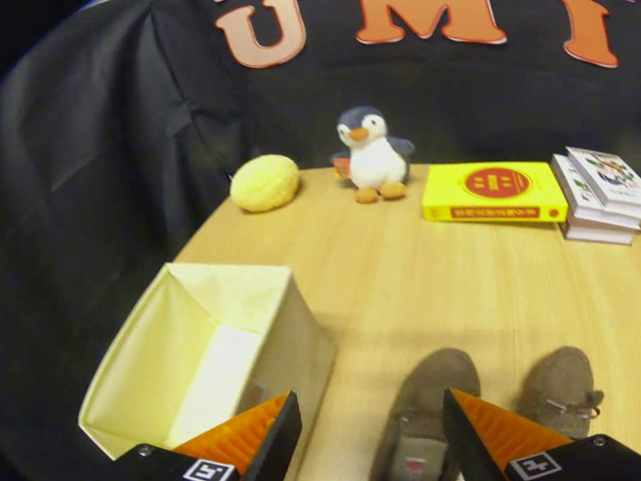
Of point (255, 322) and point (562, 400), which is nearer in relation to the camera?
point (562, 400)

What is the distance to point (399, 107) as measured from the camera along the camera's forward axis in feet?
2.375

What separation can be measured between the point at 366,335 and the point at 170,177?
98.1 centimetres

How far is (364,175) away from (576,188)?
0.426 meters

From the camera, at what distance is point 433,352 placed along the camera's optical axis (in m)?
0.300

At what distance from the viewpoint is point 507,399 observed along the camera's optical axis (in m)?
0.242

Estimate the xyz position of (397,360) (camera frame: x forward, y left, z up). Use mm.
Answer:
(333, -92, -170)

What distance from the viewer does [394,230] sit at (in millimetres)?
528

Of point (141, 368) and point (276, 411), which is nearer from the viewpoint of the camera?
point (276, 411)

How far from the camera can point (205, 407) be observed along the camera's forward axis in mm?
328

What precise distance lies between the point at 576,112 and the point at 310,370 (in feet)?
2.816

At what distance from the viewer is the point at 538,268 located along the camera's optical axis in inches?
14.56

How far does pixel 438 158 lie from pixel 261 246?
55.2 centimetres

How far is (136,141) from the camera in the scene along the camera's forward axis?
2.925ft

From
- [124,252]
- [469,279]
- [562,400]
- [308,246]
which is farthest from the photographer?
[124,252]

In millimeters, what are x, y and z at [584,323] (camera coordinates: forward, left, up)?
(275, -355, -118)

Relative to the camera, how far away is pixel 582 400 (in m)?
0.152

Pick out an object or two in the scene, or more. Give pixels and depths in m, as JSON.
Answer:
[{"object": "storage box", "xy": [156, 364], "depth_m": 0.317}, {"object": "counter", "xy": [504, 299], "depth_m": 0.352}, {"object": "penguin toy", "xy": [373, 156], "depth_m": 0.586}]
